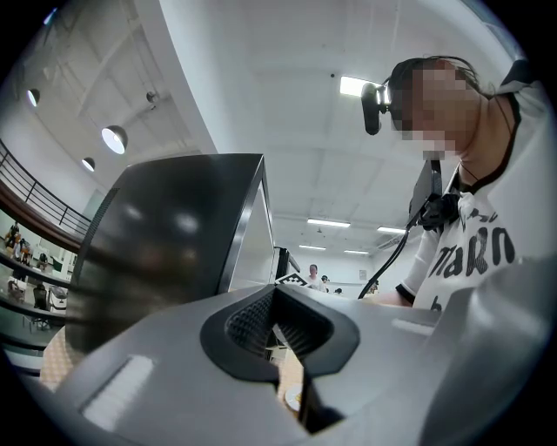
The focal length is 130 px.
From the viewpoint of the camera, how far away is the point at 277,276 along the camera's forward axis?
466 millimetres

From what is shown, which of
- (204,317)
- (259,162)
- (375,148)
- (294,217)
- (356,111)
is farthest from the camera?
(294,217)

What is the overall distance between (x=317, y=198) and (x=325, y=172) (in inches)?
39.78

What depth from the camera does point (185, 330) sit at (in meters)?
0.043

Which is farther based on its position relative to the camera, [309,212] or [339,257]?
[339,257]

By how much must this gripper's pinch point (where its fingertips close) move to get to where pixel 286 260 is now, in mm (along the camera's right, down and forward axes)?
(28, 95, 386)

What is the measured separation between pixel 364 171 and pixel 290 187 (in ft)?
6.674

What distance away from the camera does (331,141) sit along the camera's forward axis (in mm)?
2345

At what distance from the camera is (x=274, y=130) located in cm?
234.1

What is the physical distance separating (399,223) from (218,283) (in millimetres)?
6382

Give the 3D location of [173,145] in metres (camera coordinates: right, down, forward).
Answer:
(-2.592, -1.899, 2.495)

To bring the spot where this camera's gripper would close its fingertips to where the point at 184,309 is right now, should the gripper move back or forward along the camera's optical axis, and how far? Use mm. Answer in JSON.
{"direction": "back", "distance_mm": 51}

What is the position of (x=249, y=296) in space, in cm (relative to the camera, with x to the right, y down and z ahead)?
(-2.1, 5.5, 8.7)

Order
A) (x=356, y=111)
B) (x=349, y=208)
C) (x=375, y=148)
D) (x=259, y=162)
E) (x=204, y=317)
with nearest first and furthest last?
(x=204, y=317) → (x=259, y=162) → (x=356, y=111) → (x=375, y=148) → (x=349, y=208)

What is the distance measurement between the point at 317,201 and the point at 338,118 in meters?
2.540

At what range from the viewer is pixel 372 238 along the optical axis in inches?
205.23

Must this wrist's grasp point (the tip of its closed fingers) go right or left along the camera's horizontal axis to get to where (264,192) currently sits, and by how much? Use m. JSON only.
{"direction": "left", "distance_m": 0.028}

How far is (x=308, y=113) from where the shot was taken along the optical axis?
194.6 cm

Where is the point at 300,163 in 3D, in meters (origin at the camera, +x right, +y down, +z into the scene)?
(0.555, -1.407, 2.971)

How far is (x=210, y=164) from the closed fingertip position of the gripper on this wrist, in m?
0.178

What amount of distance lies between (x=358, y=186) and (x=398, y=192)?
4.327ft

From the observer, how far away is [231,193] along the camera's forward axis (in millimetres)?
137

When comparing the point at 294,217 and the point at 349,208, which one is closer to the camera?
the point at 349,208

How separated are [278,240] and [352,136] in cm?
567.3

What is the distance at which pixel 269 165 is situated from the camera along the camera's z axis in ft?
10.417

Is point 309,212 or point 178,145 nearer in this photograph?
point 178,145

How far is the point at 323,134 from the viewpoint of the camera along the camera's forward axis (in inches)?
88.56
